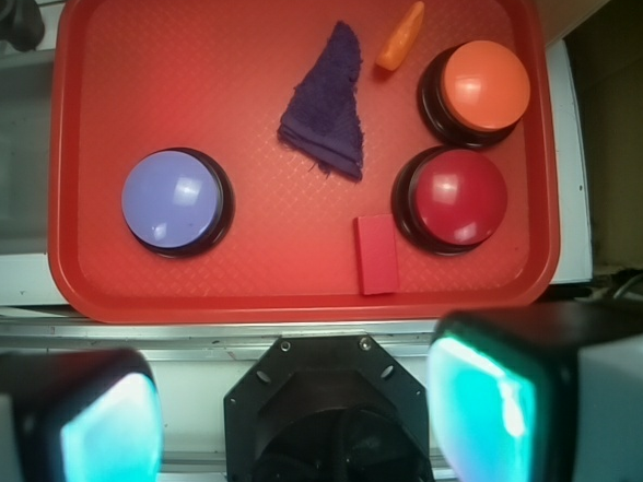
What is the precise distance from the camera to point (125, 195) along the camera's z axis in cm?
24.9

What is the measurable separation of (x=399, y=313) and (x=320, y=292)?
0.201 feet

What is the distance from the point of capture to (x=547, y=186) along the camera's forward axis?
0.29 m

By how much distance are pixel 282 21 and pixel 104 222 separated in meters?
0.22

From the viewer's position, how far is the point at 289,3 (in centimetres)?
29.1

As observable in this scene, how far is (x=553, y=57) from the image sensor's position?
315mm

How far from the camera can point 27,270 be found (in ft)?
0.90

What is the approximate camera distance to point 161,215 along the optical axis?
9.75 inches

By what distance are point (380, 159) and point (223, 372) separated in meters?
0.21

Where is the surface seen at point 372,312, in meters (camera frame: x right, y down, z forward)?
(0.038, 0.053, 0.270)

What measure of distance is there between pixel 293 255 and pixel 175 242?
8.9cm

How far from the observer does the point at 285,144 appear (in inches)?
11.24

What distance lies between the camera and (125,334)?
0.27m

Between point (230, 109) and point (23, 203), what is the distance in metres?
0.19

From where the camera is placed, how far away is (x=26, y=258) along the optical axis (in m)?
0.27

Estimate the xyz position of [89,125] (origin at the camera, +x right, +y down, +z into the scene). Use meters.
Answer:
(-0.188, -0.095, 0.273)

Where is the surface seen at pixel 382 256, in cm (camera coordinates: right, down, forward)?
(4.6, 1.2, 27.5)

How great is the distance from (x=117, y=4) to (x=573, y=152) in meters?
0.41
